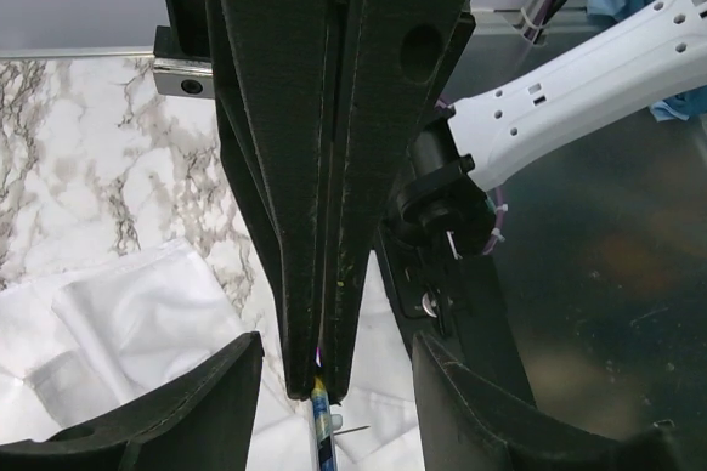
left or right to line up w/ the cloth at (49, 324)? Left!
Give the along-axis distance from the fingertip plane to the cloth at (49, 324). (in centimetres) Roughly 15.4 cm ahead of the tips.
